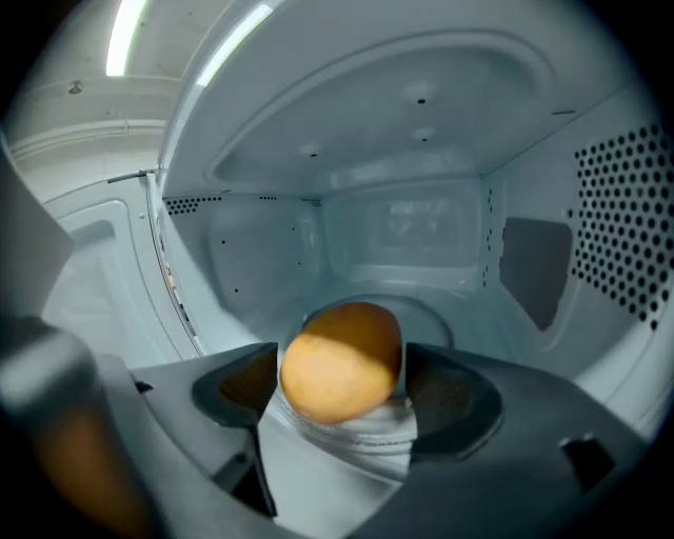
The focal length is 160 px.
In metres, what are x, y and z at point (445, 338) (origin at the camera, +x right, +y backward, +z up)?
(0.112, -0.137, -0.073)

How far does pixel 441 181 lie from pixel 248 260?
0.973 feet

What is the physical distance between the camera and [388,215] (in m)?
0.262

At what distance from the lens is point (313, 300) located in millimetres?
257

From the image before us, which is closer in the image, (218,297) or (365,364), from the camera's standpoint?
(365,364)

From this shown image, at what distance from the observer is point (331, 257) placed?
0.332 m

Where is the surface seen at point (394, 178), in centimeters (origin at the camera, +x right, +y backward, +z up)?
(8.3, -20.7, 13.0)

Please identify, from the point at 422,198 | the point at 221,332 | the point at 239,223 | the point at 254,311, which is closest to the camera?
the point at 221,332

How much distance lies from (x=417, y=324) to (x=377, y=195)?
0.212 meters

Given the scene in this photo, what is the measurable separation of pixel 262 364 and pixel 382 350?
62 millimetres

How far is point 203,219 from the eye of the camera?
0.433ft

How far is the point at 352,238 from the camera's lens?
0.306 metres

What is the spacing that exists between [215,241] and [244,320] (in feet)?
0.338

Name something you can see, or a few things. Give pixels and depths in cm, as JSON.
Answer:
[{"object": "food", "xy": [340, 360], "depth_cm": 7.1}]

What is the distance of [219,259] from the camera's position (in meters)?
0.153

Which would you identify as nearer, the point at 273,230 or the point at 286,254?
the point at 273,230

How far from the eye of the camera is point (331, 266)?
0.336 metres

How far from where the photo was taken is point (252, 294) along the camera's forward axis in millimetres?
197
